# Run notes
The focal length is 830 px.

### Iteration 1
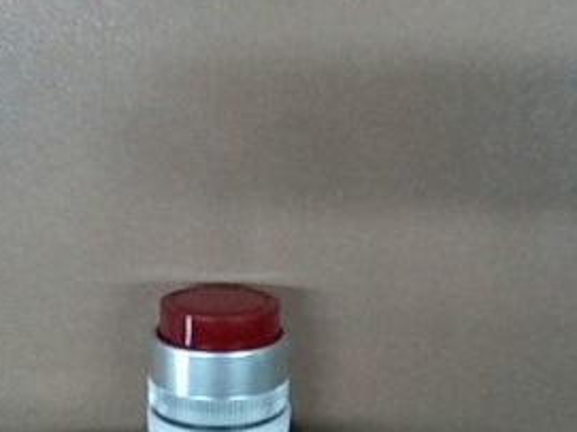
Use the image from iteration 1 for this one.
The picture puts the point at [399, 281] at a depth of 17.5cm.

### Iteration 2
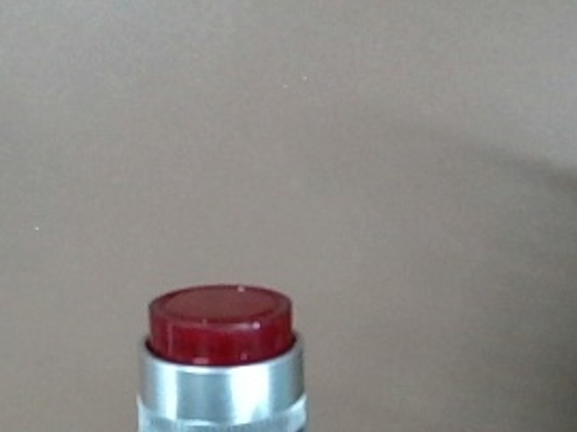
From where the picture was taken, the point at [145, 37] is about 38.1cm away.
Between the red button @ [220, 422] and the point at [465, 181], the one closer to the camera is the red button @ [220, 422].
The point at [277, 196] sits 39.5cm from the camera.
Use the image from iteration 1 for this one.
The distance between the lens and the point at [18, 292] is 17.4cm.
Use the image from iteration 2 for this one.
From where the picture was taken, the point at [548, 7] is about 37.4cm away.
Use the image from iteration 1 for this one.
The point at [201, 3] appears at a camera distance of 16.4cm.
